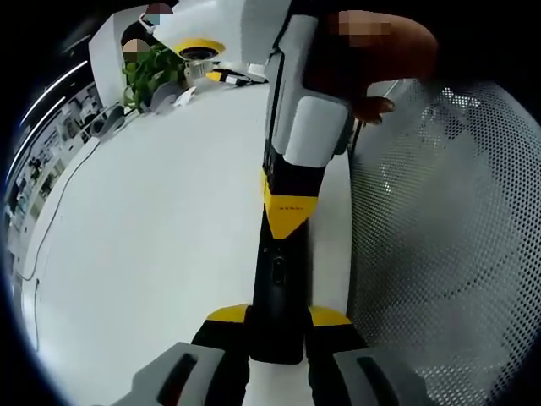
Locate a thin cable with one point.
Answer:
(51, 221)

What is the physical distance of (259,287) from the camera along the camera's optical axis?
113 mm

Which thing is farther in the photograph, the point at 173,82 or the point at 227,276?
the point at 173,82

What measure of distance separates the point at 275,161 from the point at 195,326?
129 millimetres

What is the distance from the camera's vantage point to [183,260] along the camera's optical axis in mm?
138

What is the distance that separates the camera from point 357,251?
5.97 inches

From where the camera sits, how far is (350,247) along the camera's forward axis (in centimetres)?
14.9

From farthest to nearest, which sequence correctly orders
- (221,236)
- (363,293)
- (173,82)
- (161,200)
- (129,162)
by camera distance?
1. (173,82)
2. (129,162)
3. (161,200)
4. (221,236)
5. (363,293)

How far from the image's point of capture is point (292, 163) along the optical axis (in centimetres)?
7.5

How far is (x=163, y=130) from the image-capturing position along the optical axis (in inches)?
11.38

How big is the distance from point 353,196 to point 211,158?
0.183 meters

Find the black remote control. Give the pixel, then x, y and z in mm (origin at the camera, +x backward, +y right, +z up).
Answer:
[279, 288], at (-111, 0, -47)

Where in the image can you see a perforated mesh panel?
(448, 245)

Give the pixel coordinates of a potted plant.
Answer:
(148, 73)

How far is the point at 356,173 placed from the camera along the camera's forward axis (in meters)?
0.200

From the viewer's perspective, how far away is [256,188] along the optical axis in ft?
0.597

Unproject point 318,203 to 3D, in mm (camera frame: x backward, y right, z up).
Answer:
(-175, 39, 12)

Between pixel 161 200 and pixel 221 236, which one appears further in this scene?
pixel 161 200

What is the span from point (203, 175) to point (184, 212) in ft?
0.180

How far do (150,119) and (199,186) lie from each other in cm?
40.3

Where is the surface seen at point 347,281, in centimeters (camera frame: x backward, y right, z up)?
(-13.2, 5.5, -5.3)
